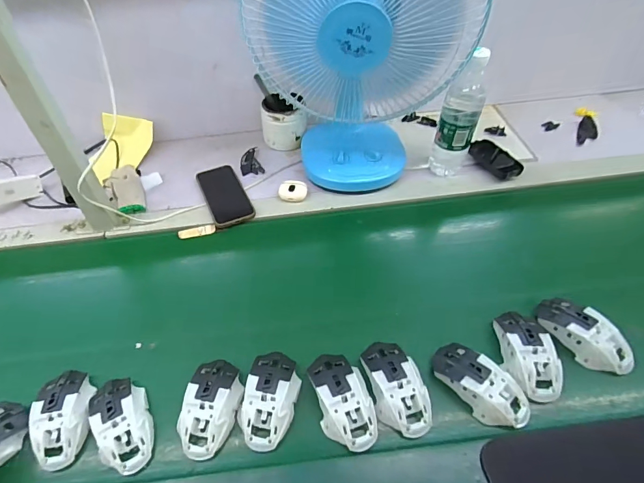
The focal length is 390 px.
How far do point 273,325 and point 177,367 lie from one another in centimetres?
21.4

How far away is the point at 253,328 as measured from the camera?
2.547ft

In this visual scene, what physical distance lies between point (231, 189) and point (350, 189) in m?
0.227

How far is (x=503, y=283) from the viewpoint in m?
0.643

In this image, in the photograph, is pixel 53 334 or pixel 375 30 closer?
pixel 375 30

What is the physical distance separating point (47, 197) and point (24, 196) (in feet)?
0.132

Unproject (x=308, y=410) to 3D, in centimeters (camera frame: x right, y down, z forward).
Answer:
(-2.0, 21.2, 48.6)

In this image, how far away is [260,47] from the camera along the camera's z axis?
58.4cm

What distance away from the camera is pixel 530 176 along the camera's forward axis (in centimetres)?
74.9

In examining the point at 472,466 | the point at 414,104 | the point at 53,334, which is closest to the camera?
the point at 472,466

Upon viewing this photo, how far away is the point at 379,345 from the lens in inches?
20.85

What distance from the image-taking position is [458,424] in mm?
482

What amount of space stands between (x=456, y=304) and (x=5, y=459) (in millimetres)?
658

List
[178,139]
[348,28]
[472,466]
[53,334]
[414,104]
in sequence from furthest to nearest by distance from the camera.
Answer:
1. [178,139]
2. [53,334]
3. [414,104]
4. [348,28]
5. [472,466]

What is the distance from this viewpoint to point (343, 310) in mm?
747

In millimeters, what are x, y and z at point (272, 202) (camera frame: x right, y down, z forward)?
(-97, -72, 726)

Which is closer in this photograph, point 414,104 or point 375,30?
point 375,30

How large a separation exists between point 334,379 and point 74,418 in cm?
32.3

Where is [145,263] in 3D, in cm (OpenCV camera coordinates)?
(-36.0, 4.5, 75.3)

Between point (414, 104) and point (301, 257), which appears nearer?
point (414, 104)

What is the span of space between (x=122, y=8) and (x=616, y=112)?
103.5 cm

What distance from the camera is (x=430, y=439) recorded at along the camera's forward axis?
1.555ft

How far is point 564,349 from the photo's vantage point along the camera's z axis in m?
0.549
